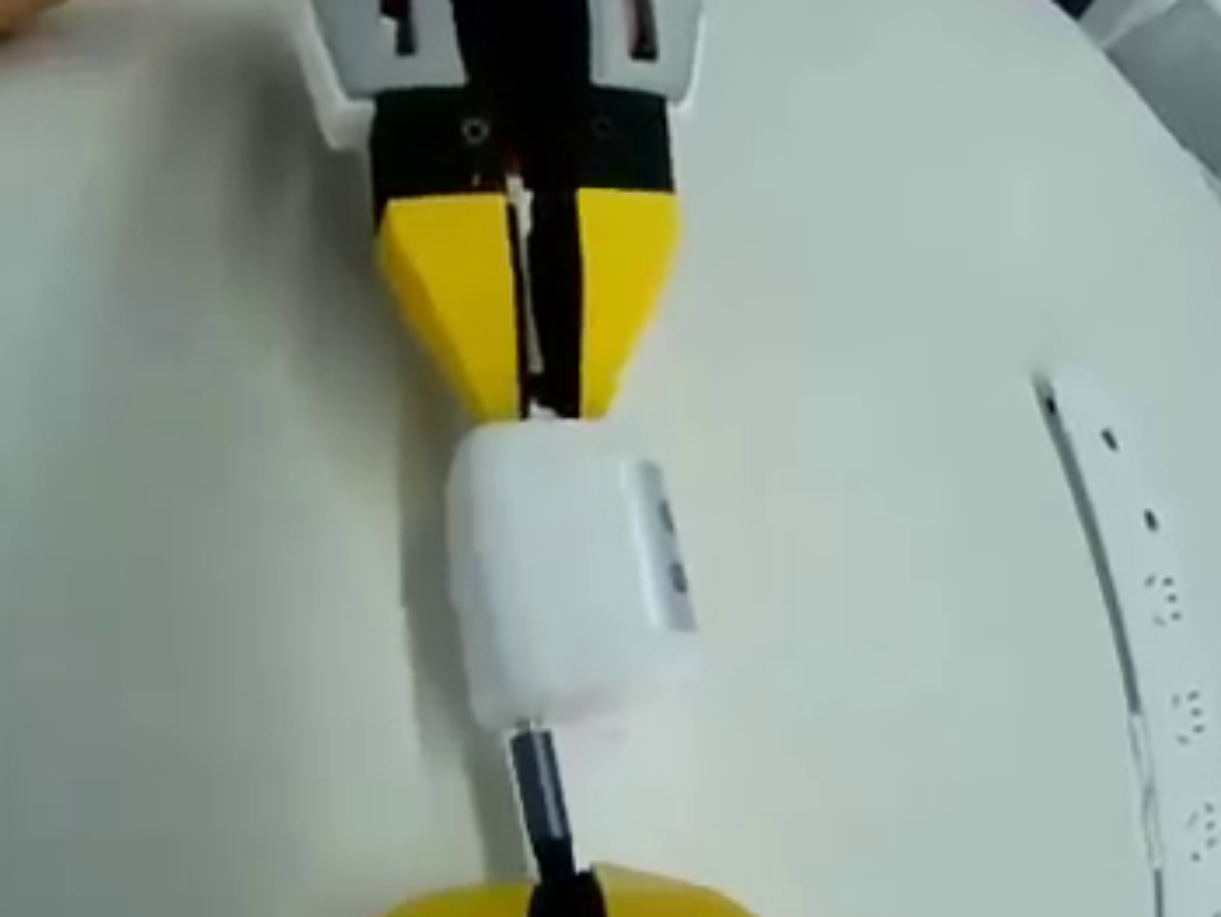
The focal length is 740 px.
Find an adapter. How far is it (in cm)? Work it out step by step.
Pixel: (556, 570)
Opposite edges: (541, 420), (590, 712)
Span in pixels = √((590 − 541)² + (712 − 420)²) = 296 px
Physical span ≈ 4.8 cm
Distance from the camera = focal length × physical span / span in pixels = 740 × 4.8 / 296 = 12.0 cm
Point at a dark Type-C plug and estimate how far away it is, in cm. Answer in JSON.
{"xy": [542, 803], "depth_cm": 11.9}
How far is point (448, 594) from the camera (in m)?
0.144
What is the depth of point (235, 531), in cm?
13.8
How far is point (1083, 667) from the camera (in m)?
0.180
